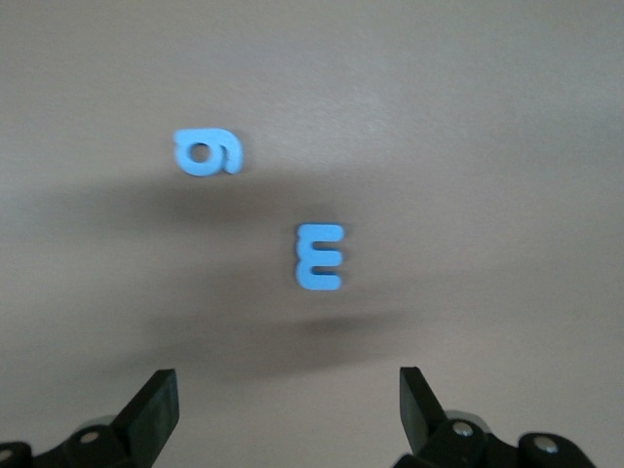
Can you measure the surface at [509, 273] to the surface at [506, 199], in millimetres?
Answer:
46 mm
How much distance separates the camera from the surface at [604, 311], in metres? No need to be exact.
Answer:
0.24 m
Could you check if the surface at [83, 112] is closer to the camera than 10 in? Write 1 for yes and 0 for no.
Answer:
1
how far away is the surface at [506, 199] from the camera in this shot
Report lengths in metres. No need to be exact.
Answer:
0.22 m
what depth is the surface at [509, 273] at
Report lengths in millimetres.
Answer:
229 mm
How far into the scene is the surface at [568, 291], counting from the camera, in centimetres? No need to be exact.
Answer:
23 cm
